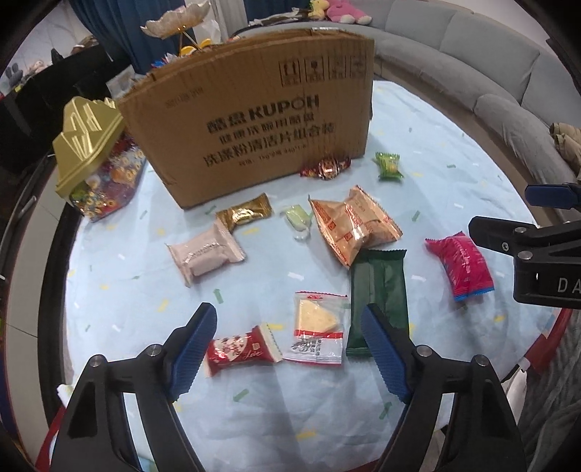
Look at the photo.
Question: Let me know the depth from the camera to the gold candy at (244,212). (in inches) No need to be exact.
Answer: 9 inches, roughly.

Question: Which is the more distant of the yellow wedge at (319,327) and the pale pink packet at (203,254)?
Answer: The farther one is the pale pink packet.

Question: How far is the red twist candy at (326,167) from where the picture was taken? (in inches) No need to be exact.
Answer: The camera is 9 inches from the red twist candy at (326,167).

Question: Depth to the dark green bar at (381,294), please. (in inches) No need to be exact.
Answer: The dark green bar at (381,294) sits about 6 inches away.

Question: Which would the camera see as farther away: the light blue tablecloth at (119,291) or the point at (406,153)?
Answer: The point at (406,153) is the more distant one.

